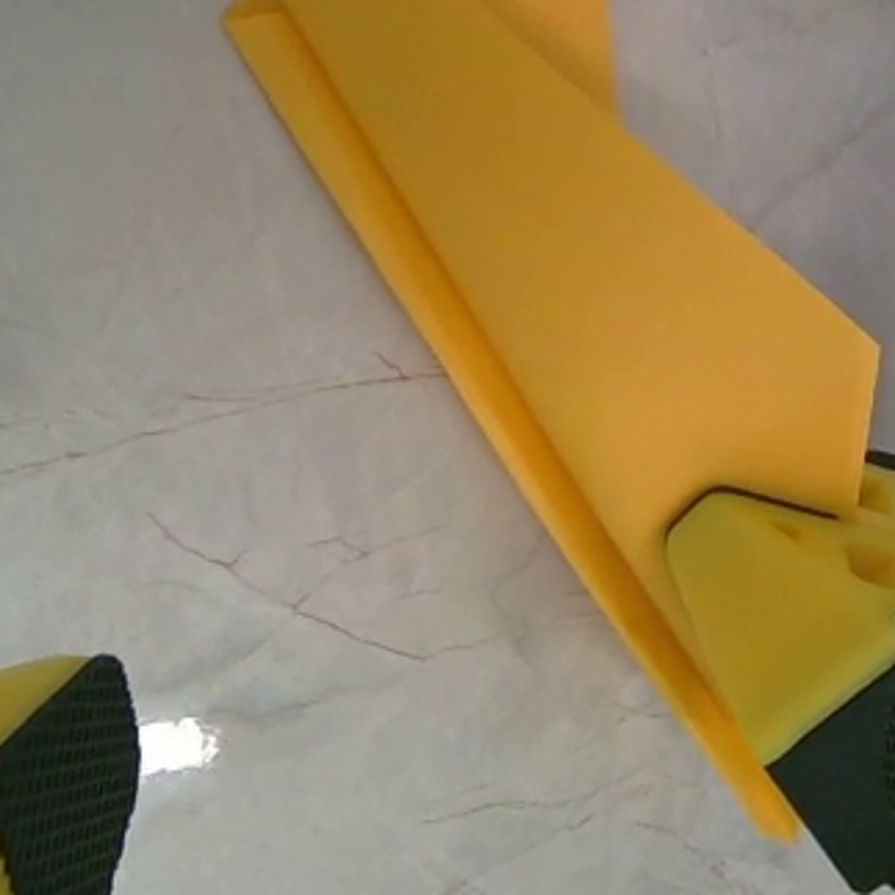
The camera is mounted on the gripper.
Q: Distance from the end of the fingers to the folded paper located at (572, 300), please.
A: 82 mm
